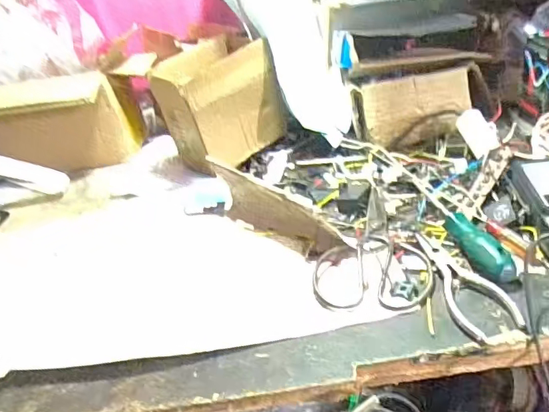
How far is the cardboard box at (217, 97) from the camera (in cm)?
73.3
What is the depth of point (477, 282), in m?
0.46
